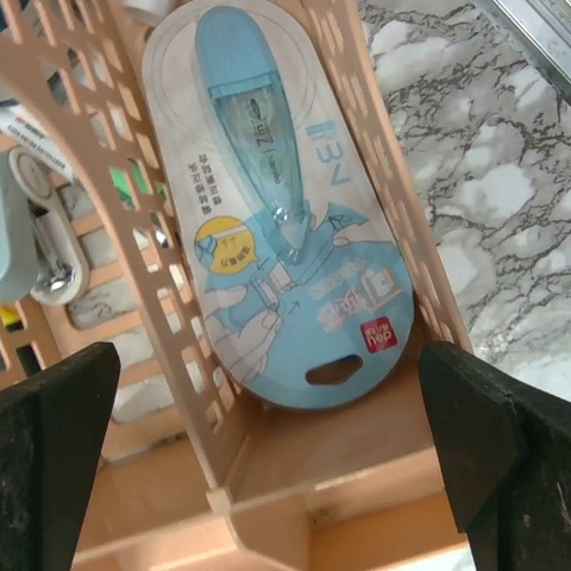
(1) On screen, must the grey dispenser at (11, 226) move down or up to reach the peach organizer at (261, 476)?
Solution: Down
(2) Left or right: which way does the blue correction-tape packet at (278, 214) travel to reach the grey dispenser at (11, 226) in this shot?
Solution: Left
(3) The peach organizer at (261, 476) stays put; if you carried the grey dispenser at (11, 226) there, would you move it right or left across the image?
Solution: Right
(4) For reaching the blue correction-tape packet at (278, 214), does the peach organizer at (261, 476) go up or down in the picture?
Solution: Up
